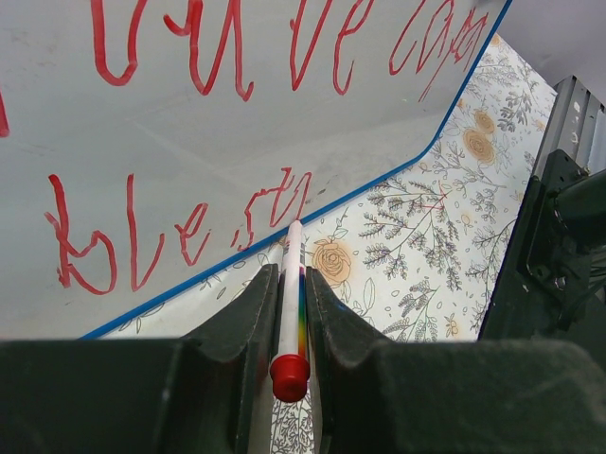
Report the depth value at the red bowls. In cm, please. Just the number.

no red bowls in view

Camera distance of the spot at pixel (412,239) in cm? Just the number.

26.5

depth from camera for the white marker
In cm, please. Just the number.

11.6

